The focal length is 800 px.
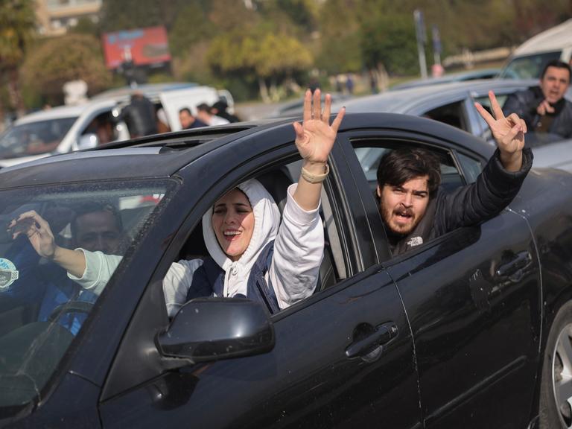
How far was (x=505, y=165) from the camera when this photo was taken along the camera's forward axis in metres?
3.17

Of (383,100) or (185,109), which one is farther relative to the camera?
(185,109)

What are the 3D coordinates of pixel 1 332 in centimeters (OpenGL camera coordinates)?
(-77, -32, -216)

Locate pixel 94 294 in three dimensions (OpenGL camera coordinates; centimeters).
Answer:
(-51, -21, -214)

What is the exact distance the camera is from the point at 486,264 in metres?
3.04

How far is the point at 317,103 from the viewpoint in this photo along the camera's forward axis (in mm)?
2549

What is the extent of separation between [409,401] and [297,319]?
500mm

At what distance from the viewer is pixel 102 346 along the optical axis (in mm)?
1980

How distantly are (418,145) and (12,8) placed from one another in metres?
33.5

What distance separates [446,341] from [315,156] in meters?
0.82

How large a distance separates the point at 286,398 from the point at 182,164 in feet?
2.53

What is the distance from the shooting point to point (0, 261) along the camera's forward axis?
8.19 ft

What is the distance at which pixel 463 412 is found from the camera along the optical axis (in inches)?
111

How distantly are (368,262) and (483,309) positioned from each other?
515 millimetres

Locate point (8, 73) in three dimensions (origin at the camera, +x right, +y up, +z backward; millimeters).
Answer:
(-13086, 6657, -37781)

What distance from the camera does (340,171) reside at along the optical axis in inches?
112

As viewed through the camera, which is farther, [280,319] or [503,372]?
[503,372]

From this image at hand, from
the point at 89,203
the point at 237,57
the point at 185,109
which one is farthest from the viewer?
the point at 237,57

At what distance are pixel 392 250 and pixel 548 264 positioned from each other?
75cm

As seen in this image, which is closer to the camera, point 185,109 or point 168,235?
point 168,235

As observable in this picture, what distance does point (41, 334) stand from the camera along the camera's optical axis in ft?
6.88

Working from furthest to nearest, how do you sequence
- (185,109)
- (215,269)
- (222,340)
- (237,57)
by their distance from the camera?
(237,57)
(185,109)
(215,269)
(222,340)

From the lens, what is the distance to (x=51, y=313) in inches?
85.4
